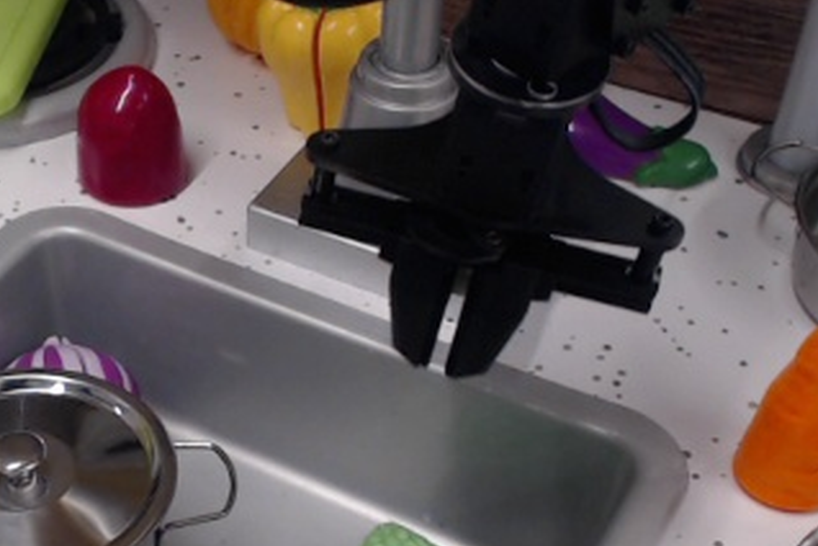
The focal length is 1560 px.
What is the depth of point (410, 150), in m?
0.43
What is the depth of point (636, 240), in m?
0.42
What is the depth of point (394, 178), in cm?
42.3
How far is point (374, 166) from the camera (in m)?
0.43
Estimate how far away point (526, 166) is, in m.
0.40
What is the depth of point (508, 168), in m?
0.41
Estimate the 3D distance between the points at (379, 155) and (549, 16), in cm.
7.4
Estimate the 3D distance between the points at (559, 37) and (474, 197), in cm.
5.9
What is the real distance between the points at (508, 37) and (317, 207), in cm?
8.4
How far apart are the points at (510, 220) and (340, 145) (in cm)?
5.1
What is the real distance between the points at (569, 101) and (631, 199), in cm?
5.6
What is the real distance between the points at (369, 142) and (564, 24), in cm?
7.9
